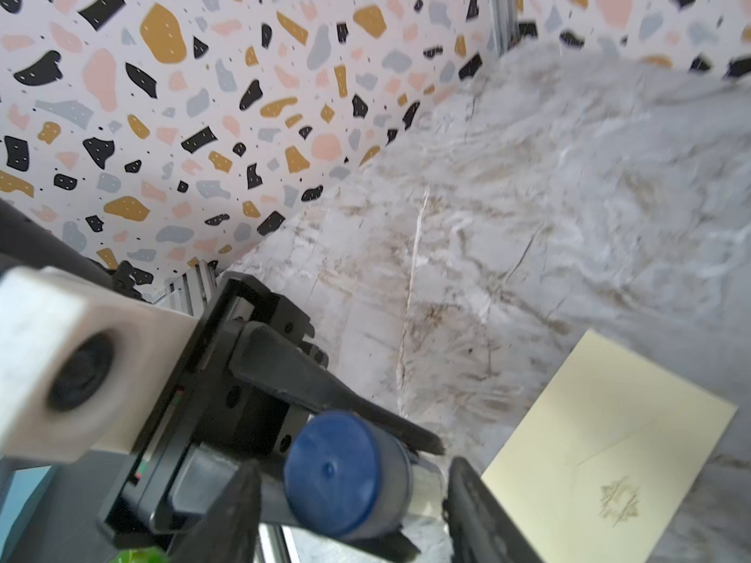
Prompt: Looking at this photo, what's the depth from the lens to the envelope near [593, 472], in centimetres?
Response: Approximately 29 centimetres.

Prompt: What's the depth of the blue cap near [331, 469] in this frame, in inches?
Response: I'd estimate 3 inches.

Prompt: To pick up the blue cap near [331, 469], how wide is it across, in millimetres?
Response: Approximately 23 millimetres.

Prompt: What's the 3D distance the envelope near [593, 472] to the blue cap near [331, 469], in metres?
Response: Approximately 0.31 metres.

